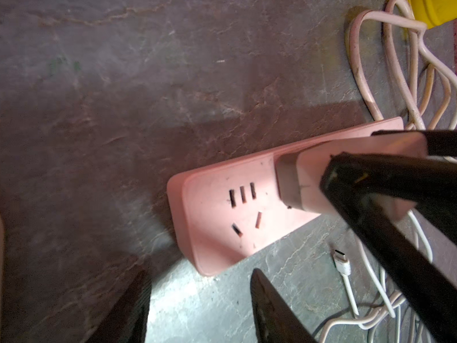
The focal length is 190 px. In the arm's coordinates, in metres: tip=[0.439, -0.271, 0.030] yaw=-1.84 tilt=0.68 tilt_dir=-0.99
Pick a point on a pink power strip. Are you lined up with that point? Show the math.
Pink power strip: at (231, 215)
Going straight down, the gripper lands at: (187, 266)
Offset right in the picture ≈ 0.010 m
Offset up in the picture ≈ 0.031 m
Picture right, in the arm's axes = (cos(yaw), sin(yaw)) = (cos(-1.84), sin(-1.84)) = (-0.266, -0.964)
Picture up, in the arm's axes = (-sin(yaw), cos(yaw)) = (0.964, -0.266)
Move = offset right · picture right + offset up · picture up = 0.010 · (-0.266, -0.964) + 0.031 · (0.964, -0.266) = (0.027, -0.018) m
Target = tip + move = (0.439, -0.271) + (0.027, -0.018) = (0.466, -0.289) m
Distance to move = √(0.027² + (-0.018)²) = 0.032 m
Lined up (within 0.02 m)? 0.032 ≥ 0.02, so no
